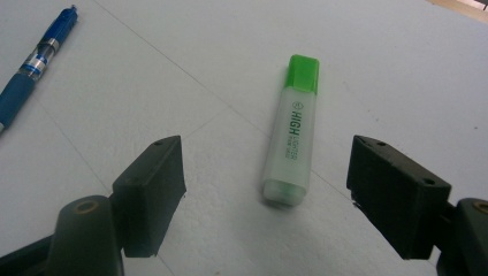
What width must the gripper clear to close on the green-capped highlighter at (x=289, y=160) in cm? Digits only.

2.3

Could you estimate how far the green-capped highlighter at (x=289, y=160) is from the camera in cm? Digits only.

14.0

Range to the blue pen at (x=18, y=87) in cm? Digits only.

16.1

